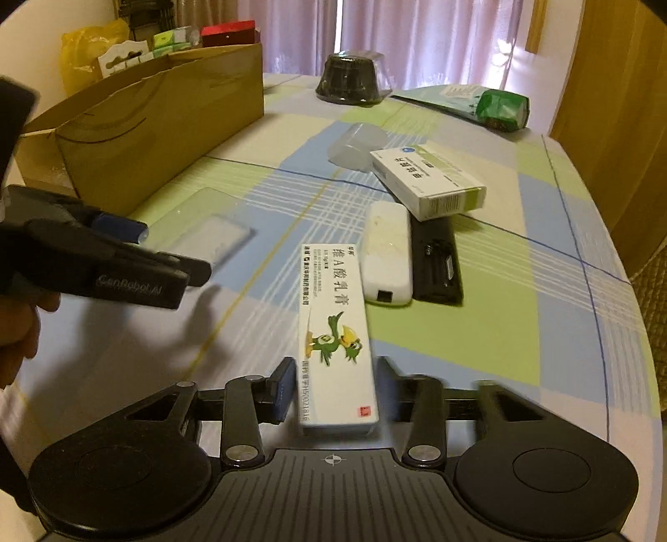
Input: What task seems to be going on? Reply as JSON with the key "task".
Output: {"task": "picking up a small white box from a table"}
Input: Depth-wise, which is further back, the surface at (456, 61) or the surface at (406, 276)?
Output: surface at (456, 61)
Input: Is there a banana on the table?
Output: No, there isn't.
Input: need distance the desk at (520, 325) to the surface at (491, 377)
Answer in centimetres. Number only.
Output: 5.7
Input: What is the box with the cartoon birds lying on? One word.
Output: Table
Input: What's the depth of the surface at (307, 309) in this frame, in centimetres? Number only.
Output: 15.0
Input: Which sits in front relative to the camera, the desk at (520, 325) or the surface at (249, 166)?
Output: desk at (520, 325)
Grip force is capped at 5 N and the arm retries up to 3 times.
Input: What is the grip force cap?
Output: 5 N
